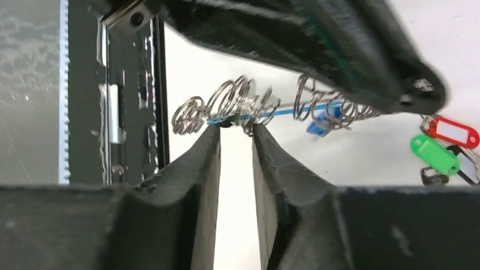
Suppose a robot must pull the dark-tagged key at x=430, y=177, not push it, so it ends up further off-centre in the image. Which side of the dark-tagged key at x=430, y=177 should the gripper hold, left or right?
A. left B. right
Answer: B
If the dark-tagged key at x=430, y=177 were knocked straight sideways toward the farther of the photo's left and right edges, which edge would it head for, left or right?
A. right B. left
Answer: B
